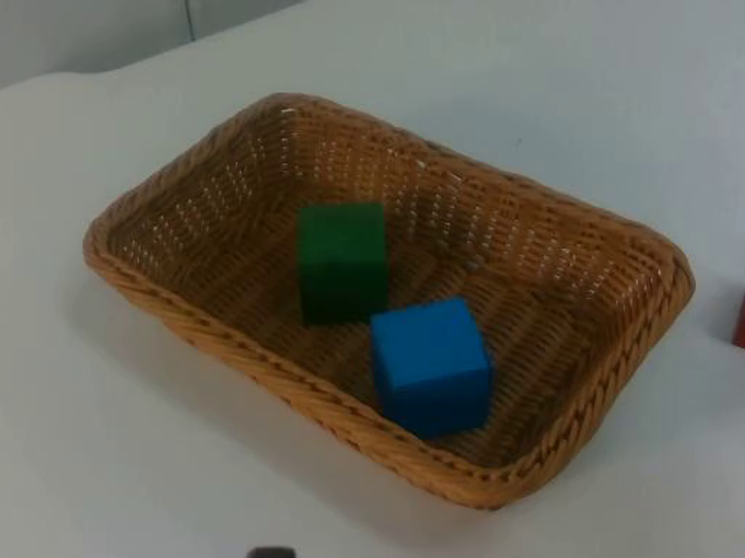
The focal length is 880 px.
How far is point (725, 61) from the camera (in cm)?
68.8
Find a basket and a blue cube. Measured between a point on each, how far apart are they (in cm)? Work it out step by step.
Basket: at (572, 288), depth: about 50.8 cm
Blue cube: at (431, 365), depth: about 42.9 cm
Difference across the image: about 10.0 cm
Depth difference = 50.8 - 42.9 = 7.9 cm
Distance = sqrt(difference across the image^2 + depth difference^2) = sqrt(10.0^2 + 7.9^2) = 12.7 cm
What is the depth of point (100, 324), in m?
0.546
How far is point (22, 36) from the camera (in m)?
0.698
